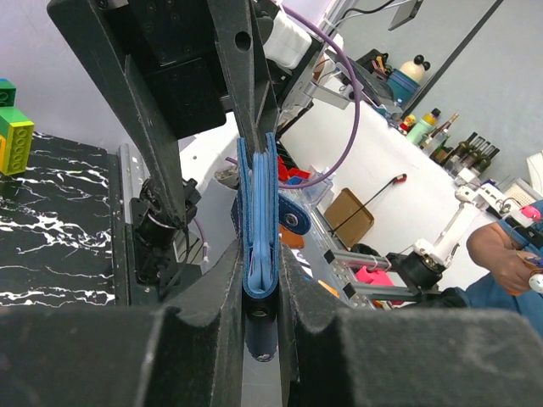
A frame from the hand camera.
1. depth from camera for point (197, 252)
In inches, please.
About 24.9 in.
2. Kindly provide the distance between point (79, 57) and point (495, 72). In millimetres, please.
Best guess: 2872 mm.
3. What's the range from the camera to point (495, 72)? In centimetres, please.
The camera is 230.6 cm from point (495, 72).
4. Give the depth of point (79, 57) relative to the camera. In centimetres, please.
The depth is 16.6 cm.
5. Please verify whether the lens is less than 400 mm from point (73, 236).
no
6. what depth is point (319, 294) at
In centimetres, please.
Around 8.3 cm.
